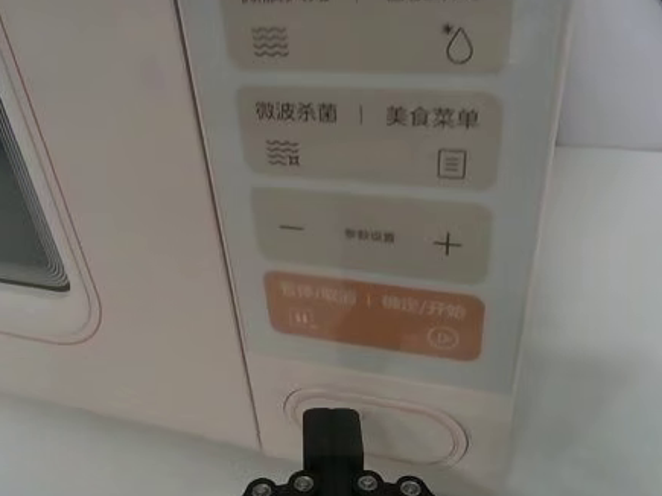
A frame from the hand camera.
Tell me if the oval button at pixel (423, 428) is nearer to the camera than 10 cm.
no
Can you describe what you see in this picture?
I see the front of a pale microwave up close, with a control panel labelled in Chinese, and my black gripper at the bottom of the view.
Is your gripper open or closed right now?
My gripper looks closed.
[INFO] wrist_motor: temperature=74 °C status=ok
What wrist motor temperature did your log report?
74 °C
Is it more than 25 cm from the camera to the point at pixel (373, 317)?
no
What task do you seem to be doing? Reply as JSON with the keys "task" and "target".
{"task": "probably pressing a button", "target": "oval button below the control panel"}
